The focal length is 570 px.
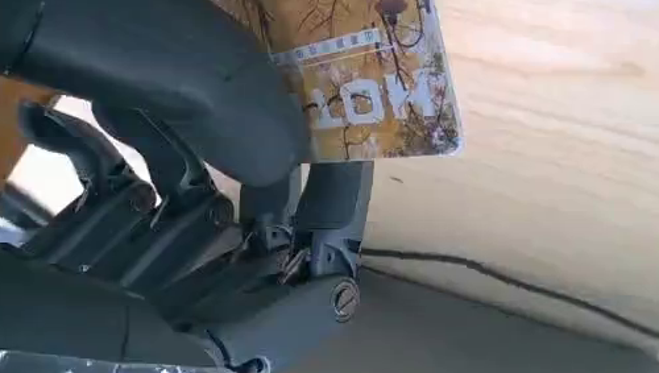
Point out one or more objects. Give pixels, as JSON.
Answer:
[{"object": "card", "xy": [331, 9]}]

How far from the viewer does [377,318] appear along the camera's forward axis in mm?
372

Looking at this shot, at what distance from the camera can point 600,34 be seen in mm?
194

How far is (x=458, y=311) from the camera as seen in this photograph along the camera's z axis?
1.272 ft

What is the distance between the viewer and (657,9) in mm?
182

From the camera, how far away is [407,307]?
384 mm

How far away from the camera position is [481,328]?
0.379 meters

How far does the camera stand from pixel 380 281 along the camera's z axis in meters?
0.399
